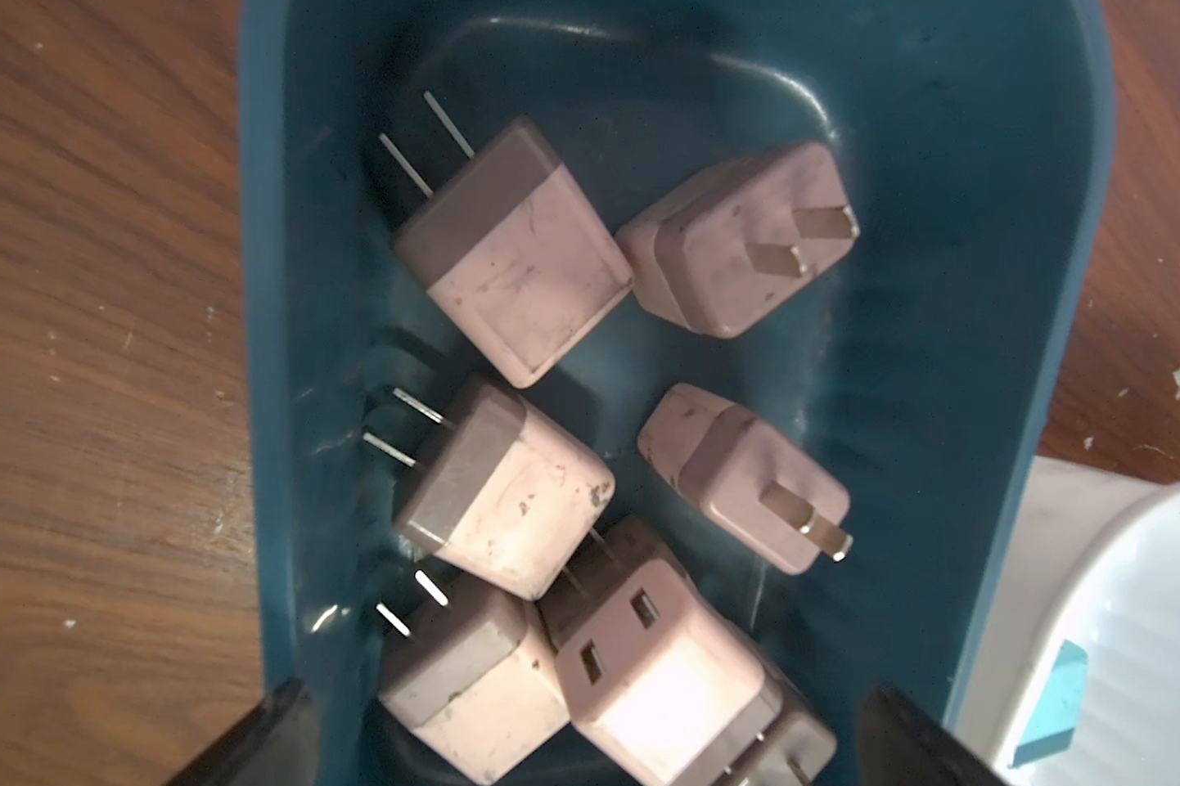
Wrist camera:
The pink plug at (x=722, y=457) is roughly 0.025 meters across.
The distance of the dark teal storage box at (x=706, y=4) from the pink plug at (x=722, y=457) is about 0.103 meters.
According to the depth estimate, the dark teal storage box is 0.134 meters from the camera.
